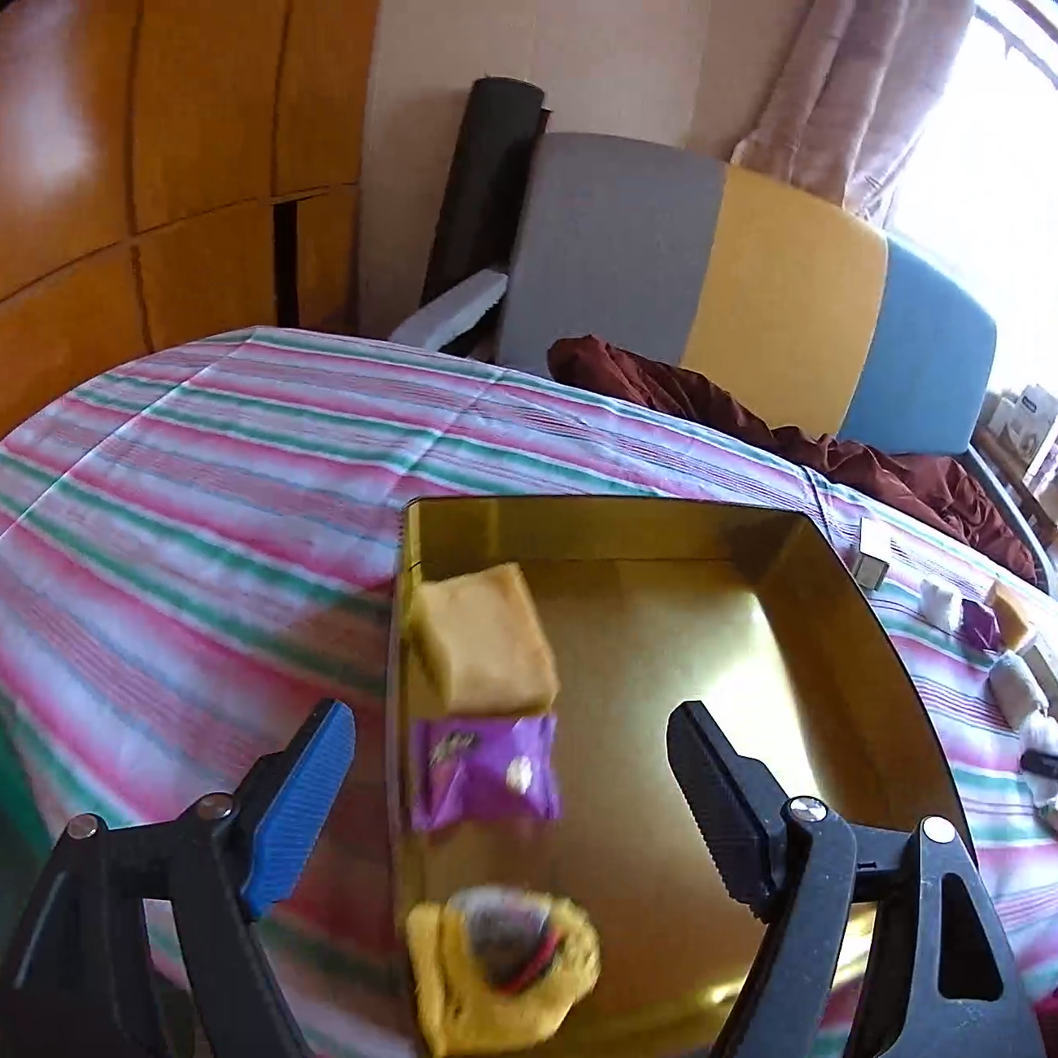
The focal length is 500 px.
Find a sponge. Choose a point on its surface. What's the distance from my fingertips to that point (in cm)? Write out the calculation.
Where the fingertips would meet: at (507, 700), depth ≈ 13.1 cm
Sponge: at (478, 633), depth ≈ 23.7 cm
Ahead = object depth − fingertip depth = 23.7 − 13.1 = 10.6 cm
Right of the fingertips ≈ -1.4 cm
Down from the fingertips ≈ -0.5 cm
Total distance = √(ahead² + right² + down²) = √(10.6² + (-1.4)² + (-0.5)²) = 10.7 cm
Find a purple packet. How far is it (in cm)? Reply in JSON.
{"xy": [487, 769], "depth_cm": 18.7}
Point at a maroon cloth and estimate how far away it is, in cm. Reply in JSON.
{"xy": [934, 490], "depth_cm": 53.8}
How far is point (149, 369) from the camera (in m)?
0.474
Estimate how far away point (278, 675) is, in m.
0.240
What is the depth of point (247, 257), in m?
0.748
